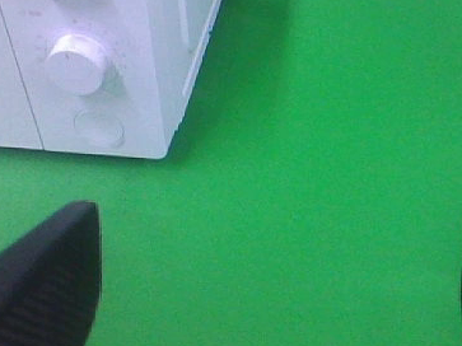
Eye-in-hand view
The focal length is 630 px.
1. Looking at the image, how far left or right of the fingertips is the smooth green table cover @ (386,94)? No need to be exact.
9 centimetres to the right
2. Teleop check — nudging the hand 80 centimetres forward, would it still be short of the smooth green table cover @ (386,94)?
No
